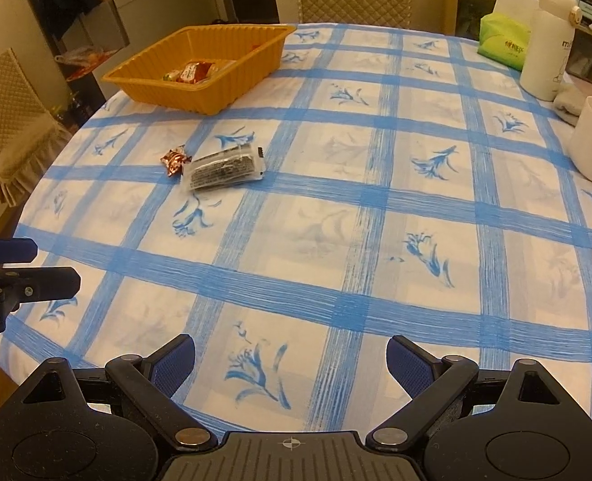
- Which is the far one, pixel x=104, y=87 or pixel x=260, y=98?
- Pixel x=104, y=87.
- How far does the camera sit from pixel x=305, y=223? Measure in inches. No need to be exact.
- Somewhere near 12 inches.
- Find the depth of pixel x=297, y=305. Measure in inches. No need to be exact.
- It's roughly 10 inches from the lens.
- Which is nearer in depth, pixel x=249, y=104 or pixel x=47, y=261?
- It's pixel x=47, y=261.
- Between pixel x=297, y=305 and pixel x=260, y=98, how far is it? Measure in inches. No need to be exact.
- Approximately 12 inches.
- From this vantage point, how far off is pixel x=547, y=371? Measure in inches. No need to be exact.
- Maybe 3 inches.
